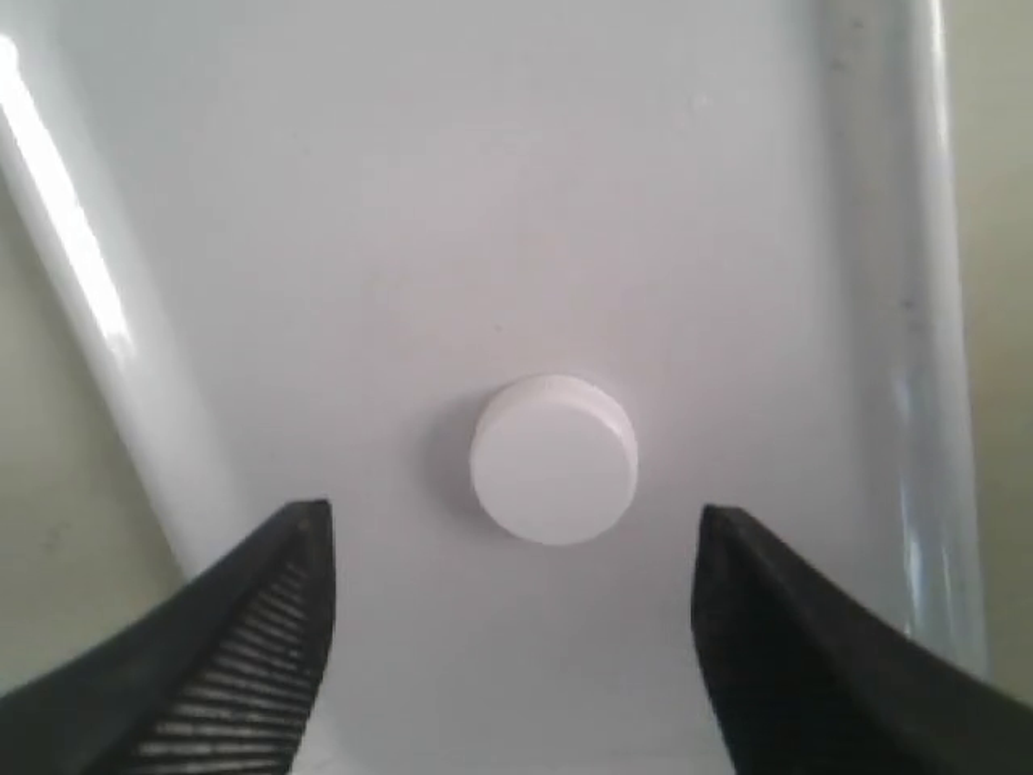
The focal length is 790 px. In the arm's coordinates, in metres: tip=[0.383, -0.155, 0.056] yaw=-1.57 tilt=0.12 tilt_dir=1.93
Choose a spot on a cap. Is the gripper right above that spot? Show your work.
Cap: at (556, 459)
Going straight down, the gripper lands at: (553, 381)
Error right in the picture ≈ 0.002 m
Error up in the picture ≈ -0.018 m
Picture right, in the arm's axes = (cos(yaw), sin(yaw)) = (cos(-1.57), sin(-1.57)) = (0.001, -1.000)
Picture up, in the arm's axes = (-sin(yaw), cos(yaw)) = (1.000, 0.001)
Move = error right · picture right + error up · picture up = 0.002 · (0.001, -1.000) + (-0.018) · (1.000, 0.001) = (-0.018, -0.002) m
New position = tip + move = (0.383, -0.155) + (-0.018, -0.002) = (0.365, -0.157) m
Distance to move = √((-0.018)² + (-0.002)²) = 0.018 m
Lined up (within 0.02 m)? 0.018 < 0.02, so yes
